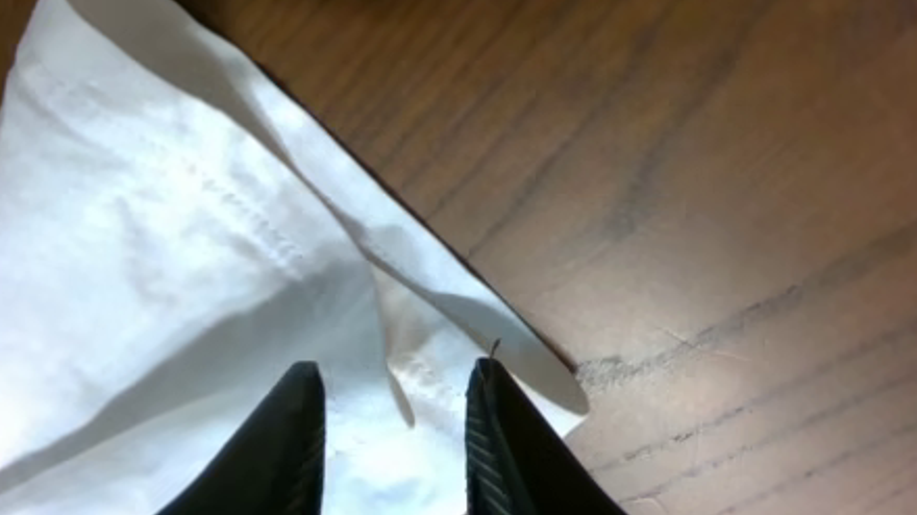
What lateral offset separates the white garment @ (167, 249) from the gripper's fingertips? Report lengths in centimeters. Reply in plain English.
Relative to the jaws, the side-to-side position of the white garment @ (167, 249) is 5.7 centimeters to the left.
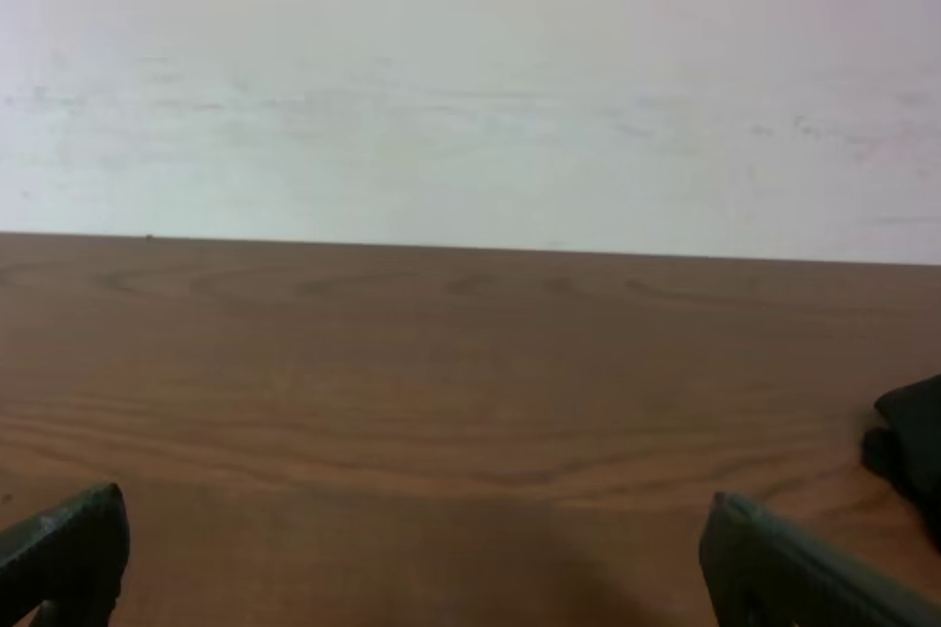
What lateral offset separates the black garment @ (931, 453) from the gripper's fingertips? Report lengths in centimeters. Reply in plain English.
Relative to the jaws, the side-to-side position of the black garment @ (931, 453) is 27.8 centimeters to the right.
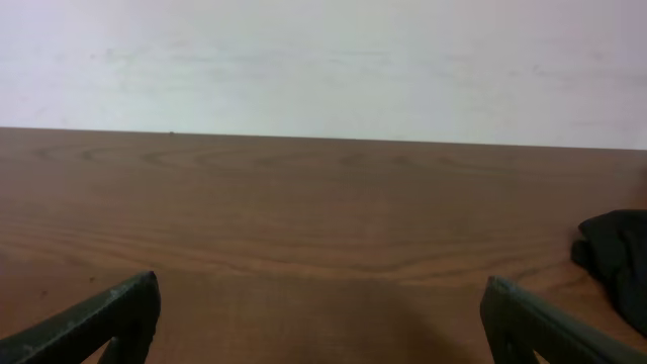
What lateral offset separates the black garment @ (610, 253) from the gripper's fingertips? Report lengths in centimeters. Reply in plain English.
Relative to the jaws, the side-to-side position of the black garment @ (610, 253) is 27.8 centimeters to the right.
